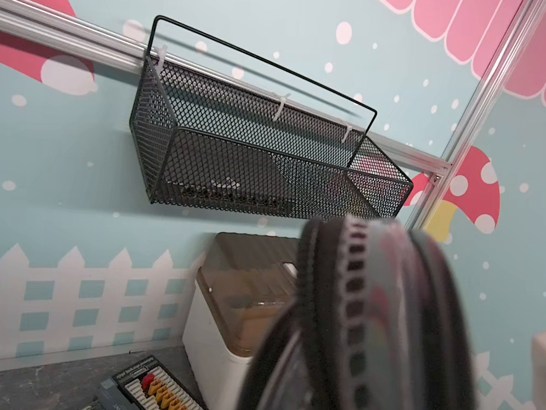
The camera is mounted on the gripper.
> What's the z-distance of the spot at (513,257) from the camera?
26.6 inches
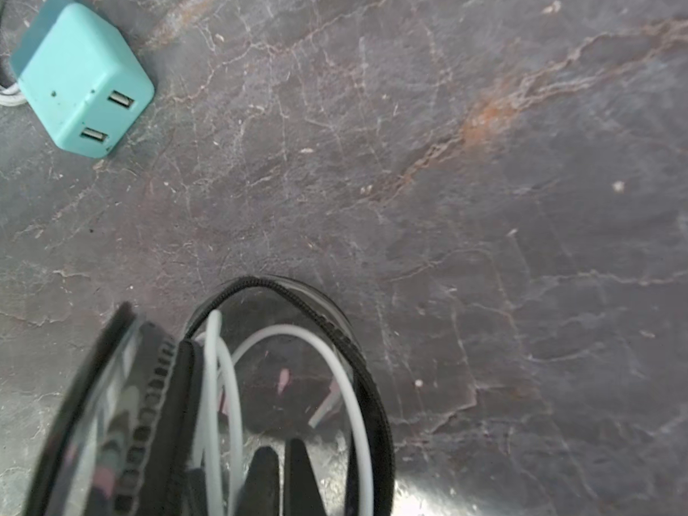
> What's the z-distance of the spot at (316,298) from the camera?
5.1 inches
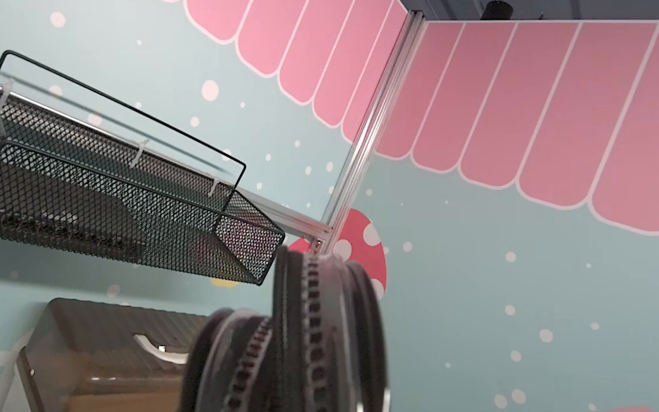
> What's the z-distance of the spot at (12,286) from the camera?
18.5 inches
